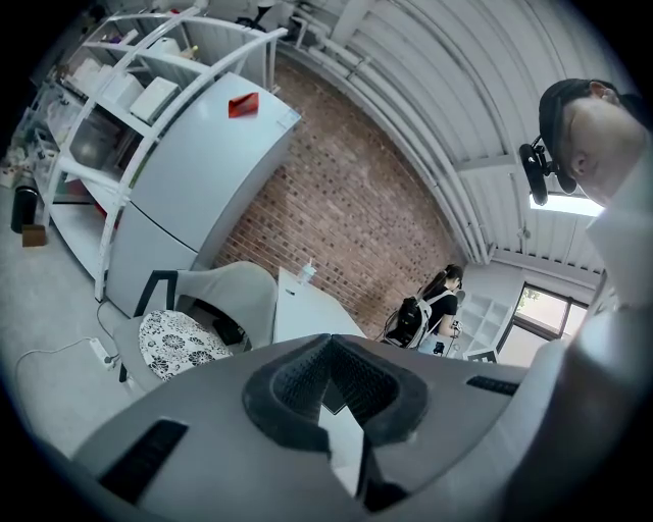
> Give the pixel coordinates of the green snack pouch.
I don't see the green snack pouch anywhere in the frame.
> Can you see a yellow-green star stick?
no
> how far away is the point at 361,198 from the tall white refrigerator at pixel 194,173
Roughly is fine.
I'd say 1.3 meters.
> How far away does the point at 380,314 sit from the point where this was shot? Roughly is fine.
Depth: 1.9 meters.
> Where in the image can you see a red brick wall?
347,204
